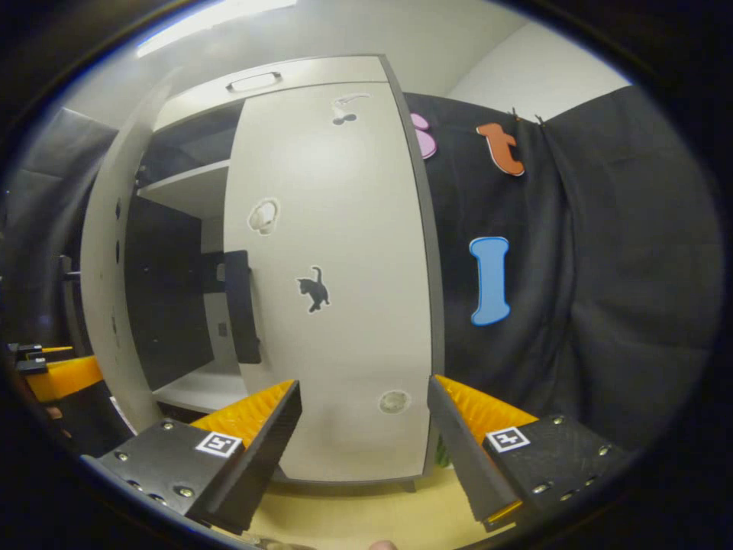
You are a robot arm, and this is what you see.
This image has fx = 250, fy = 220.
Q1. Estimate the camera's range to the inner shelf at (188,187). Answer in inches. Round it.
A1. 14 inches

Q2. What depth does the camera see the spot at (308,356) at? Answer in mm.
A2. 277 millimeters

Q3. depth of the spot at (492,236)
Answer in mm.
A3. 661 millimeters

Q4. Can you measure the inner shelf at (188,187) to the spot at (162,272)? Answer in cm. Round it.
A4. 21 centimeters

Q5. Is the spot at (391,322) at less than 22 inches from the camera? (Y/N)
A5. Y

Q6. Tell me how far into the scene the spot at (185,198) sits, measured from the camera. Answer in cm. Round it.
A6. 39 centimeters

